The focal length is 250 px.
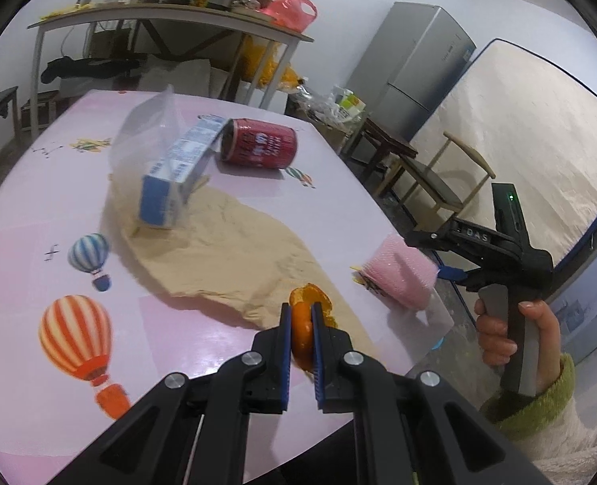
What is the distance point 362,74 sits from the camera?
180.7 centimetres

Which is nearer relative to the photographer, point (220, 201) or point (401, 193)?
point (220, 201)

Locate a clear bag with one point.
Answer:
[145,123]

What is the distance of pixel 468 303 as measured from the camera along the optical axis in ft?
4.14

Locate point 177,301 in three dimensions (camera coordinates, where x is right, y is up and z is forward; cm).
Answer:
(-9.2, -4.4, 16.7)

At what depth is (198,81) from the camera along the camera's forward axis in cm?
112.6

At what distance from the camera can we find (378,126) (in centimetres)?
143.6

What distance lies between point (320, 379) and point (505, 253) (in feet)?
0.65

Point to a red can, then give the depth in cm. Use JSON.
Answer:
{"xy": [259, 148], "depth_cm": 30.4}

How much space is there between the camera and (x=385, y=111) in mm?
1699

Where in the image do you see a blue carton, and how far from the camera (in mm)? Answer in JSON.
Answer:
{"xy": [177, 175], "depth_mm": 179}

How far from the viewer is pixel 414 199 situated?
1691 millimetres

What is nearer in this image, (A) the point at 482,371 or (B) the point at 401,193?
(A) the point at 482,371

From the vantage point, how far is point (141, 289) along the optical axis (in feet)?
0.52

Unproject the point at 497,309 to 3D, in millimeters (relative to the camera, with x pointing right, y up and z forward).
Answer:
(190, -62, 172)

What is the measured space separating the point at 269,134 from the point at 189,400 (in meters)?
0.31

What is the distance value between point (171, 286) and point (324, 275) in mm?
140

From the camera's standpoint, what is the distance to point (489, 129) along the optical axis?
1.17 metres

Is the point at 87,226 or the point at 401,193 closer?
the point at 87,226

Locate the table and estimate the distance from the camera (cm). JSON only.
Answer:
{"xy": [185, 343], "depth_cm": 14.9}

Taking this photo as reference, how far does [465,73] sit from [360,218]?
207.0 centimetres
